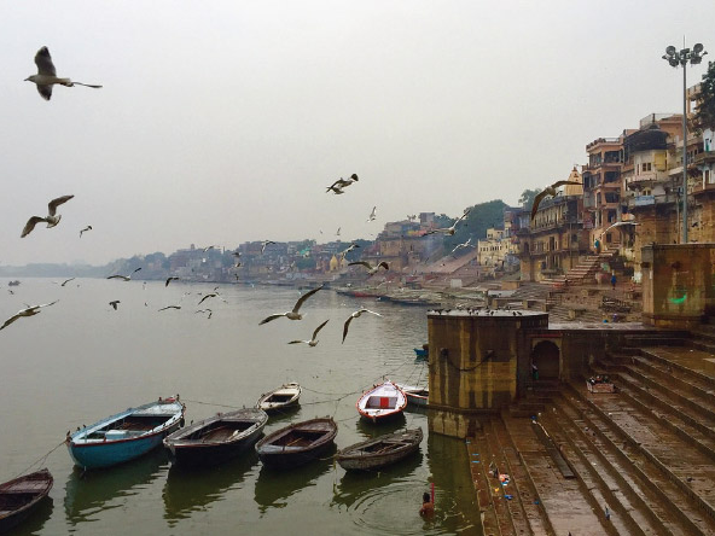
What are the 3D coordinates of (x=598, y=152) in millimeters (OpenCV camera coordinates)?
(24006, -11482, 58959)

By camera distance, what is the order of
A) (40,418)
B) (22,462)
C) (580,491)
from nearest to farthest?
(580,491) < (22,462) < (40,418)

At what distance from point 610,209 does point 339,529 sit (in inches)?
1967

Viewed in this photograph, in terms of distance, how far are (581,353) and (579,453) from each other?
5850 millimetres

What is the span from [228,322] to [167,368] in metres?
31.0

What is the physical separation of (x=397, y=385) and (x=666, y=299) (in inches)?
476

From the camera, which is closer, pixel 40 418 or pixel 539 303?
pixel 40 418

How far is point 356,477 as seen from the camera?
1742 centimetres

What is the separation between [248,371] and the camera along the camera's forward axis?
37963 millimetres

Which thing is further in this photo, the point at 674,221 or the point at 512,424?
the point at 674,221

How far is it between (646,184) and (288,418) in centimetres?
3620

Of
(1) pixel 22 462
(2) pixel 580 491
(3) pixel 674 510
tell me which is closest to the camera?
(3) pixel 674 510

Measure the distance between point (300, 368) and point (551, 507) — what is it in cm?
2811

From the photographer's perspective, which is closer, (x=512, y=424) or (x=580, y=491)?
(x=580, y=491)

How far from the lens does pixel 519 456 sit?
14.0 m

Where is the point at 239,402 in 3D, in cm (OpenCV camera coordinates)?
(-568, 650, 2877)

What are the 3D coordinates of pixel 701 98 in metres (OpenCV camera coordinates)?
(24.34, -12.01, 41.83)

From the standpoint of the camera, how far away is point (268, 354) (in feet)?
148

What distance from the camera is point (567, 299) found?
4443 centimetres

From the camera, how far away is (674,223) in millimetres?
44521

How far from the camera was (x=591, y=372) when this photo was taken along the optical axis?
17.6m

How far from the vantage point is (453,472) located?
16764mm

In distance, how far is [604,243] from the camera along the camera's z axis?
184 ft
